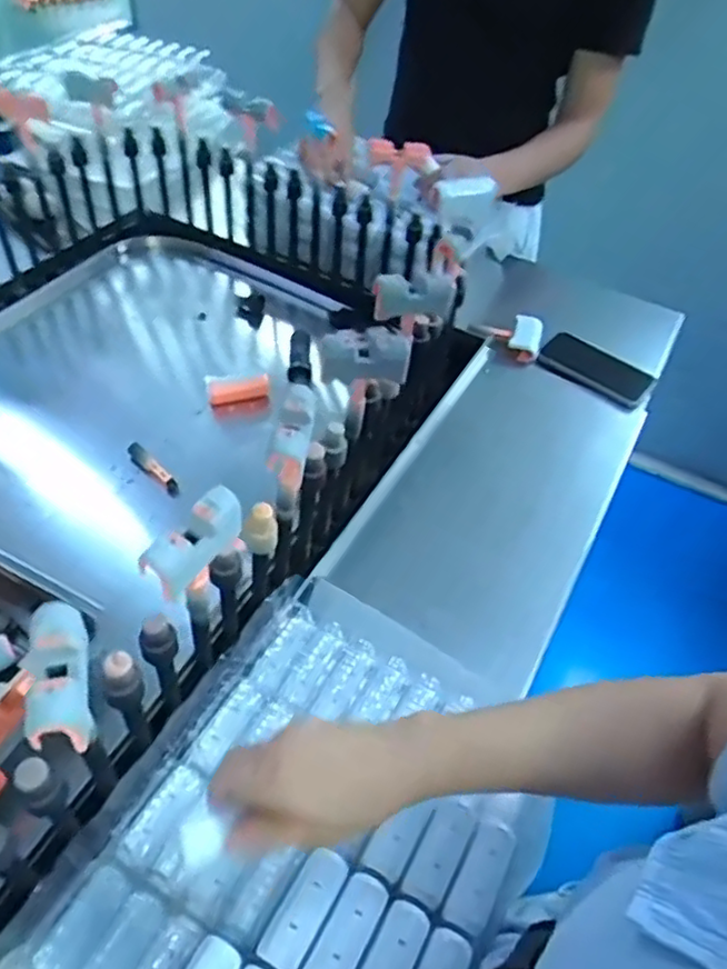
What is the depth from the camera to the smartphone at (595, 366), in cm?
94.8
